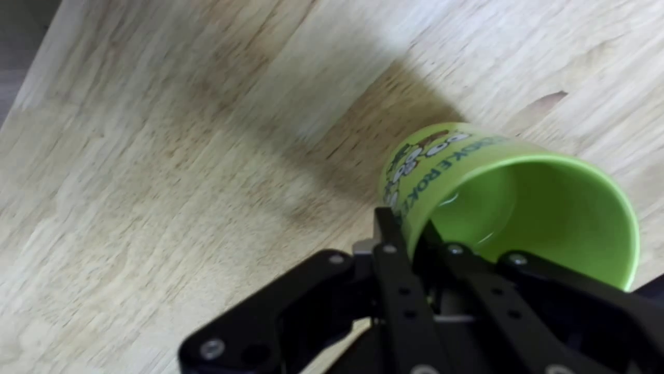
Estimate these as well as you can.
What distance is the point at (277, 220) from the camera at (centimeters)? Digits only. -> 26.2
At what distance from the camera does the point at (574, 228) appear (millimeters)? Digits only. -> 171
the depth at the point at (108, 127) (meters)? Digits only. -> 0.206
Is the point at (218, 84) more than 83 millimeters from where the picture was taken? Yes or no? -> yes
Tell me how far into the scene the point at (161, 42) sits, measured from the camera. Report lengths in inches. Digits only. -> 7.3
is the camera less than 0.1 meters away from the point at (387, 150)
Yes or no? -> no
